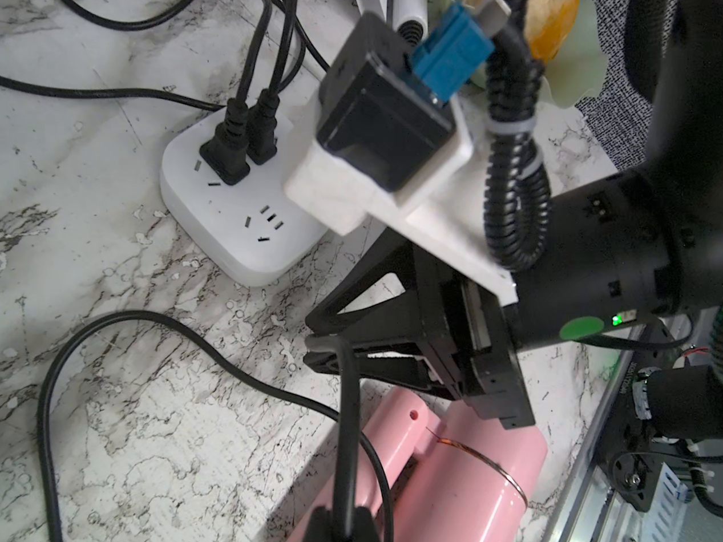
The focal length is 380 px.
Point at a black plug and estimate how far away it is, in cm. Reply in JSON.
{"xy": [260, 120], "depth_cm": 21.5}
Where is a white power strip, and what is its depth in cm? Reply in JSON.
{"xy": [253, 231], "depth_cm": 22.7}
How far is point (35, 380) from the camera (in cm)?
19.0
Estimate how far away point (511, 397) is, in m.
0.149
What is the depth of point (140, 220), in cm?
22.9
